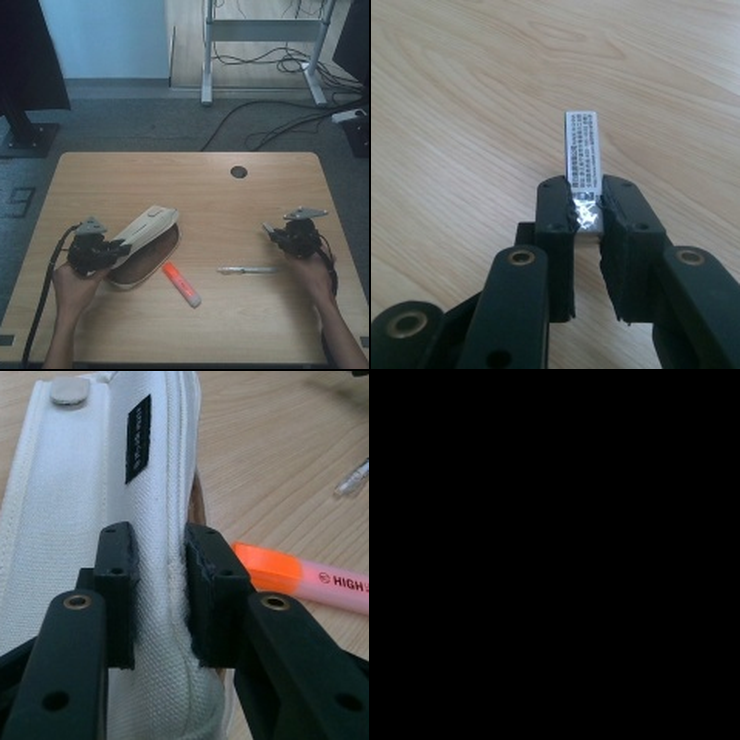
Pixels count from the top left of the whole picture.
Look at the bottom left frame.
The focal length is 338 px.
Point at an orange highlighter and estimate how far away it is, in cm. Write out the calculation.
Pixel: (328, 584)
Edges: (319, 602), (328, 567)
Size in pixels = √((328 − 319)² + (602 − 567)²) = 36 px
True size ≈ 2.2 cm
Depth = focal length × true size / size in pixels = 338 × 2.2 / 36 = 20.7 cm
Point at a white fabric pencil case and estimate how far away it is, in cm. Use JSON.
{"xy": [71, 488], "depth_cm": 19.8}
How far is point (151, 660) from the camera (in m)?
0.093
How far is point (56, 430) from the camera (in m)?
0.220
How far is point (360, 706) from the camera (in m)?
0.050
